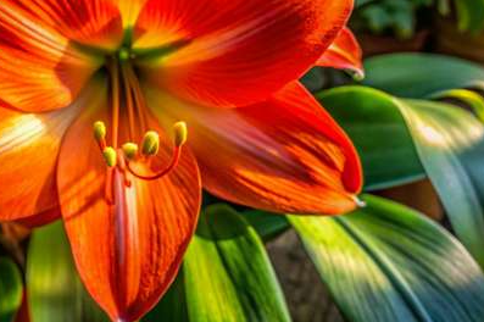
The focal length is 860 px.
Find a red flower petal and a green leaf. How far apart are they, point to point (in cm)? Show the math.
Red flower petal: at (126, 227), depth ≈ 28.0 cm
Green leaf: at (446, 167), depth ≈ 33.3 cm
Gap across the image ≈ 12.5 cm
Depth gap = 33.3 - 28.0 = 5.3 cm
Distance = sqrt(gap across the image^2 + depth gap^2) = sqrt(12.5^2 + 5.3^2) = 13.6 cm
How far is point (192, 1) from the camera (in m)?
0.283
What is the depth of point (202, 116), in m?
0.306
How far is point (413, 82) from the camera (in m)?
0.421
